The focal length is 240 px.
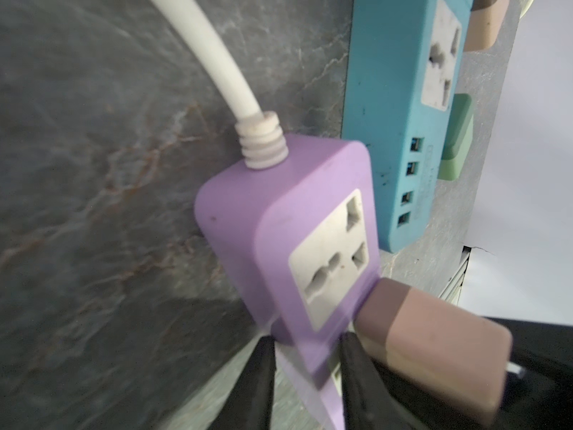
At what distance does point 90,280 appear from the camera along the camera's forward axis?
0.06 m

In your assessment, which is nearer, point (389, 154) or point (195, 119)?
point (195, 119)

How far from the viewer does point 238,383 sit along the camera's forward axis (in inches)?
2.75

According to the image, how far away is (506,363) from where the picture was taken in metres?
0.07

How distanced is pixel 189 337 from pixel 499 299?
2.108 ft

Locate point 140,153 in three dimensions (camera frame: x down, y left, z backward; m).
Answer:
(-0.014, 0.036, -0.062)

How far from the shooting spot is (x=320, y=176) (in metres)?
0.06

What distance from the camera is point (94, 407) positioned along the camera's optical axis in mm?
70

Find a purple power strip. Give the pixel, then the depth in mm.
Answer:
(288,208), 59 mm

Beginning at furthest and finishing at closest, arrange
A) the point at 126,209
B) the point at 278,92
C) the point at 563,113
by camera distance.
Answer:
the point at 563,113 > the point at 278,92 > the point at 126,209

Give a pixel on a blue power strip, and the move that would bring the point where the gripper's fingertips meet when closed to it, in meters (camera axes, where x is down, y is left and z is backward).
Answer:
(381, 111), offset (-0.088, -0.033, 0.000)

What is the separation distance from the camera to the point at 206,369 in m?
0.09

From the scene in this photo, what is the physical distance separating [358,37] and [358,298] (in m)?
0.10

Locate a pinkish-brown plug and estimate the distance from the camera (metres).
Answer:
[430,349], 0.077 metres

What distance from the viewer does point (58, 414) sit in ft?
0.21

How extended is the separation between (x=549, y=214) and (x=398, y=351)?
50.8 centimetres

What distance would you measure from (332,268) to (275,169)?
0.116ft

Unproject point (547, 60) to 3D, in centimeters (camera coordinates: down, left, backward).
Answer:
(-20.9, -37.9, -32.2)

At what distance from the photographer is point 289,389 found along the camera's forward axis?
134 millimetres

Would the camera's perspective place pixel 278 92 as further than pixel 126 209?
Yes
